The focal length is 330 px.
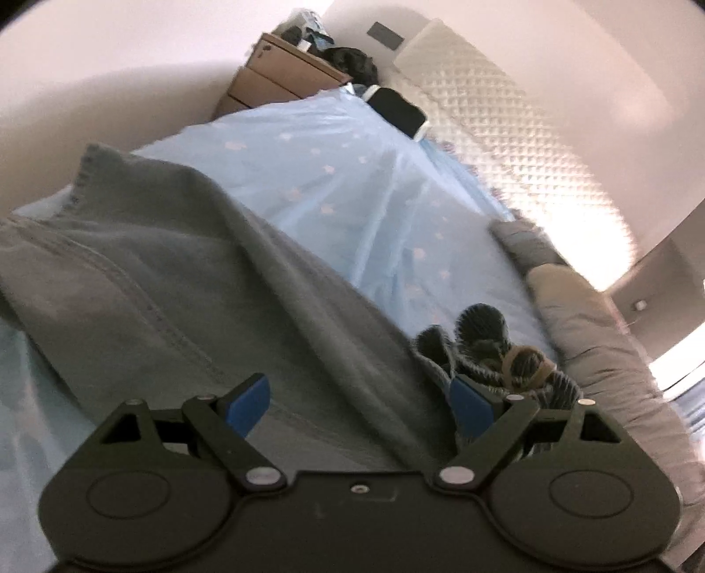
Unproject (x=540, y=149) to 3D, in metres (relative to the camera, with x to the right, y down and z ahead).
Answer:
(0.810, -0.684, 1.188)

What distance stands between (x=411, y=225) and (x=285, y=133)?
27.2 cm

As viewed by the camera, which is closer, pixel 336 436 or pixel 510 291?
pixel 336 436

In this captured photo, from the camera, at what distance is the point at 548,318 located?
26.71 inches

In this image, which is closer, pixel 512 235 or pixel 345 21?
pixel 512 235

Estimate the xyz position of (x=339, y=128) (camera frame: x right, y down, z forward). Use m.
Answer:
(-0.040, -0.389, 0.664)

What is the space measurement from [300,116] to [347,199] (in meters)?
0.276

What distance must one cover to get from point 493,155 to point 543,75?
1.587ft

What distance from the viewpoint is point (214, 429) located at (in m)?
0.078

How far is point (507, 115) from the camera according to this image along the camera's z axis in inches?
45.07

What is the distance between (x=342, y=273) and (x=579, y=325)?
0.572m

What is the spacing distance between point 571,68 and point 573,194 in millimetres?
616

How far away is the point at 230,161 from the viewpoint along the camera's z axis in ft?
1.175

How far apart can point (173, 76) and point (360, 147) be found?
0.646 m

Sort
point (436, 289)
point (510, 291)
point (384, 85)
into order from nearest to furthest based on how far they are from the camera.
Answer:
1. point (436, 289)
2. point (510, 291)
3. point (384, 85)

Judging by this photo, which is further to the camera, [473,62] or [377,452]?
[473,62]

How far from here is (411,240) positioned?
1.720ft

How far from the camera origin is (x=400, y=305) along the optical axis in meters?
0.402

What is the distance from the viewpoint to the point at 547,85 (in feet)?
3.457

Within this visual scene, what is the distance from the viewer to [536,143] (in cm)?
118.0

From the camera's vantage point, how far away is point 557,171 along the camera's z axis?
1.220 metres

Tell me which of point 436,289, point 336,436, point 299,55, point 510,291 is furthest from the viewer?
point 299,55

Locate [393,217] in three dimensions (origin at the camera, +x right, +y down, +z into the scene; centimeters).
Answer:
(5.9, -14.3, 53.5)
